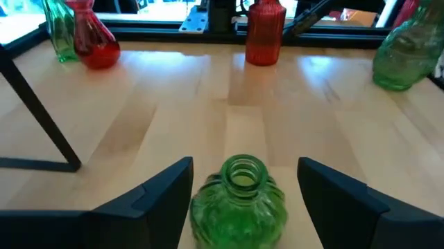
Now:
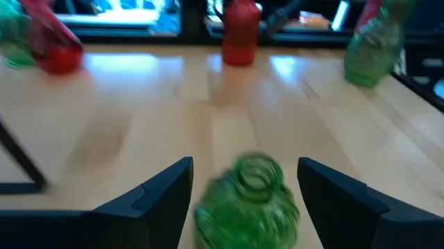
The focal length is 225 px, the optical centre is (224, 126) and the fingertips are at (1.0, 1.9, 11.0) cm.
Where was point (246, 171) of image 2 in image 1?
[234, 170]
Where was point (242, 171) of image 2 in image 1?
[230, 170]
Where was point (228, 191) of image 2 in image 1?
[219, 188]
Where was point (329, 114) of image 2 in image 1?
[346, 118]
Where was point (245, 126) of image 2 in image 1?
[257, 125]
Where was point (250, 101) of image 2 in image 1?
[266, 101]
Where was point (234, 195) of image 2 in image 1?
[223, 192]
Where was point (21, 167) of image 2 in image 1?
[59, 150]
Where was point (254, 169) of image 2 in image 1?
[242, 168]
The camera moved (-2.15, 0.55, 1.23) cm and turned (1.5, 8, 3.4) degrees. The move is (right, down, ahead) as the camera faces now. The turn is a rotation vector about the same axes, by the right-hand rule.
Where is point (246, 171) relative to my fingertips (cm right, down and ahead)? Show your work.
Match in image 1: (234, 170)
Lens distortion: small
With the camera's turn undone = (234, 170) rotated by (-1.5, -8, -3.4) degrees = (205, 177)
Shift in x = 205 - 246 = -41 px
Pixels from centre = 205 - 224 = -19 px
Depth = (focal length × move right - pixels from centre × move ahead) / shift = (225 × (-2.15) - (-19) × 1.23) / (-41) = (-483.75 - (-23.37)) / (-41) = -460.38 / (-41) = 11.2 cm
Right of the camera = (x - centre x) × depth / focal length = (246 - 224) × 11.2 / 225 = 1.1 cm
Down from the camera = (y - centre y) × depth / focal length = (171 - 126) × 11.2 / 225 = 2.2 cm
From the fingertips = (right, down, depth) - fingertips = (1.1, 2.2, 11.2) - (1.0, 1.9, 11.0) = (0.1, 0.3, 0.2) cm
Between the fingers? yes
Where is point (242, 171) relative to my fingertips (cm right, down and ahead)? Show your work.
Match in image 1: (230, 170)
Lens distortion: small
With the camera's turn undone = (230, 170) rotated by (-1.5, -8, -3.4) degrees = (201, 177)
Shift in x = 201 - 242 = -41 px
Pixels from centre = 201 - 224 = -23 px
Depth = (focal length × move right - pixels from centre × move ahead) / shift = (225 × (-2.15) - (-23) × 1.23) / (-41) = (-483.75 - (-28.29)) / (-41) = -455.46 / (-41) = 11.1 cm
Right of the camera = (x - centre x) × depth / focal length = (242 - 224) × 11.1 / 225 = 0.9 cm
Down from the camera = (y - centre y) × depth / focal length = (171 - 126) × 11.1 / 225 = 2.2 cm
From the fingertips = (right, down, depth) - fingertips = (0.9, 2.2, 11.1) - (1.0, 1.9, 11.0) = (-0.1, 0.3, 0.1) cm
Between the fingers? yes
